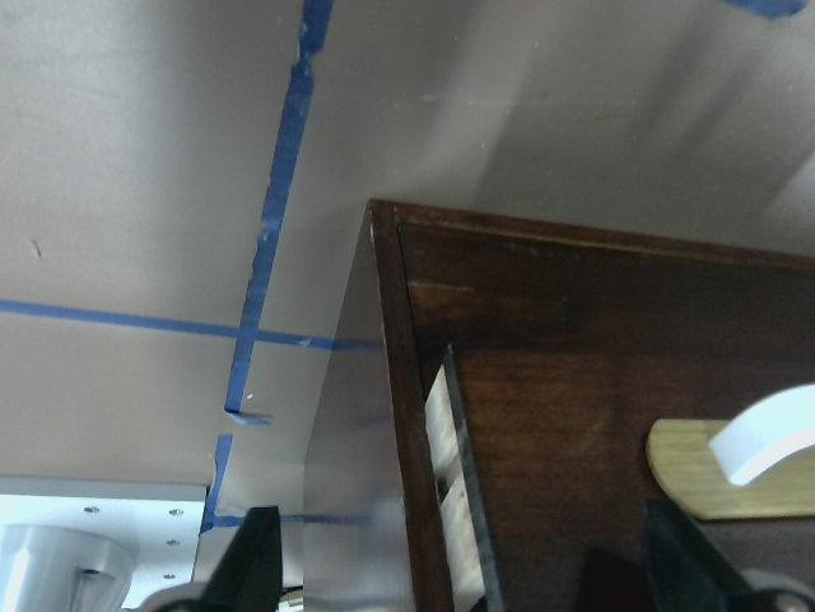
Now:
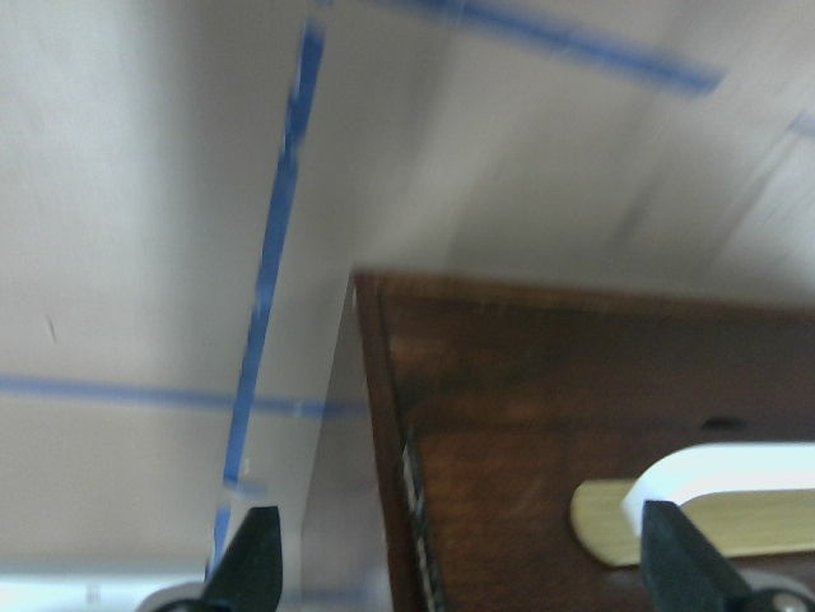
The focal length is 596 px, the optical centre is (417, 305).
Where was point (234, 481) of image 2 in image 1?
[237, 410]
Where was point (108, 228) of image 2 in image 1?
[96, 141]
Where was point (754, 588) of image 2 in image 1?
on the gripper
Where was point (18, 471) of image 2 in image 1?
[11, 392]
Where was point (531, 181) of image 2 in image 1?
[579, 107]
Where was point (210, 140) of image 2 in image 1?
[212, 42]
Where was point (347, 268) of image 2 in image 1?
[363, 196]
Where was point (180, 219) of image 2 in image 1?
[177, 134]
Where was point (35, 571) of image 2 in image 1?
[34, 486]
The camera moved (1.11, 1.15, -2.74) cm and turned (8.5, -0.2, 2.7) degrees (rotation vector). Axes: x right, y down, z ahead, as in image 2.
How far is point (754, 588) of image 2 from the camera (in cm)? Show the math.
Same point in image 1: it moves with the camera, so can't triangulate
Estimated depth ≈ 10.6 cm
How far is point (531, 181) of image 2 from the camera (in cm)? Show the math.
Same point in image 1: (579, 107)
Lens distortion: small
Corrected for the turn = (579, 107) rotated by (-8.5, 0.2, -2.7) degrees = (568, 194)
Parallax in x = 568 − 531 = 37 px
Pixels from centre = 568 − 417 = 151 px
Depth = (focal length × move right − pixels from centre × move ahead) ÷ parallax = (596 × 1.11 − 151 × (-2.74)) ÷ 37 = (661.56 − (-413.74)) ÷ 37 = 1075.3 ÷ 37 = 29.1 cm
